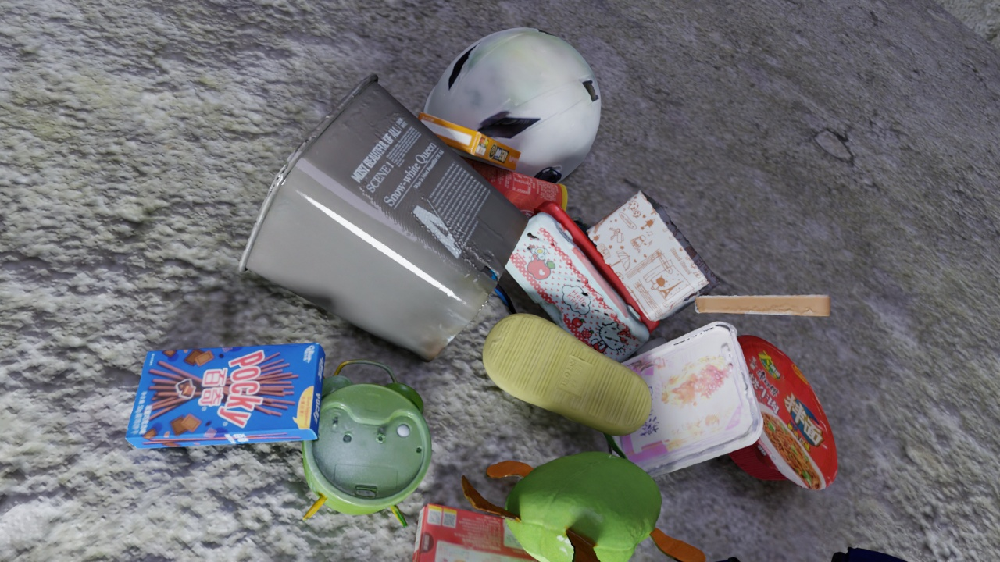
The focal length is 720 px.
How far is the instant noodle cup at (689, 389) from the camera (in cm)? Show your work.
Edge pixels: (615, 439), (755, 393)
True size across the view ≈ 15.9 cm
Size in the image = √((755 - 615)² + (439 - 393)²) = 147 px
Distance from the camera = focal length × true size / size in the image = 720 × 15.9 / 147 = 77.9 cm
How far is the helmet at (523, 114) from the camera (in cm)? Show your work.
Edge pixels: (454, 58), (592, 145)
True size across the view ≈ 22.0 cm
Size in the image = √((592 - 454)² + (145 - 58)²) = 163 px
Distance from the camera = focal length × true size / size in the image = 720 × 22.0 / 163 = 97.2 cm
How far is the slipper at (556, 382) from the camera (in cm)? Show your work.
Edge pixels: (487, 336), (648, 417)
True size across the view ≈ 19.6 cm
Size in the image = √((648 - 487)² + (417 - 336)²) = 180 px
Distance from the camera = focal length × true size / size in the image = 720 × 19.6 / 180 = 78.4 cm
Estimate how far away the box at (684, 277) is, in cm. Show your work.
Edge pixels: (624, 203), (826, 316)
True size across the view ≈ 26.6 cm
Size in the image = √((826 - 624)² + (316 - 203)²) = 231 px
Distance from the camera = focal length × true size / size in the image = 720 × 26.6 / 231 = 82.9 cm
